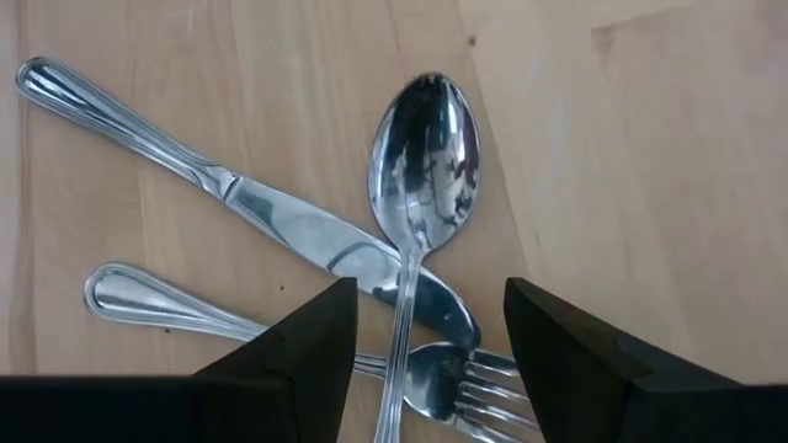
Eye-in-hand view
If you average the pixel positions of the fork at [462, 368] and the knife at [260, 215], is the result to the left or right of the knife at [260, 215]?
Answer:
right
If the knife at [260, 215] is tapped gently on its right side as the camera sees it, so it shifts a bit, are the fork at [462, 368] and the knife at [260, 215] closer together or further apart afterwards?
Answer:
further apart
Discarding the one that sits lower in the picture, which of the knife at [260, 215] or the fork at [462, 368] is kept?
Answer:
the knife
